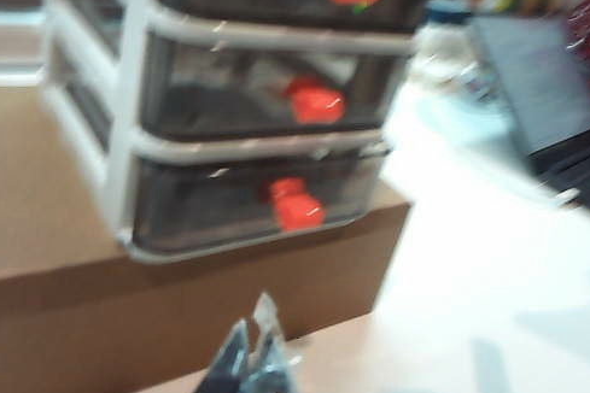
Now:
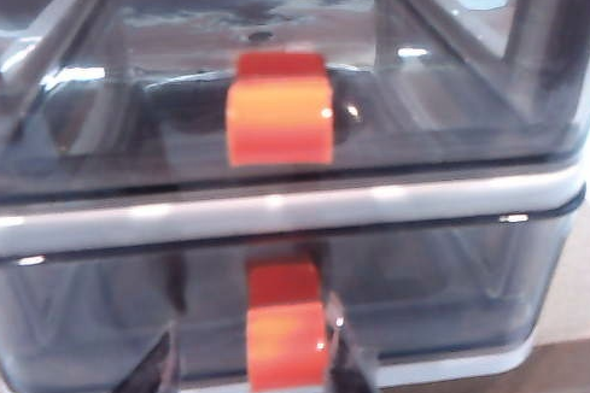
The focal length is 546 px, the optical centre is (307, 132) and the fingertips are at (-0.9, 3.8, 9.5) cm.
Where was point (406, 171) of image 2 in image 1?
[337, 130]
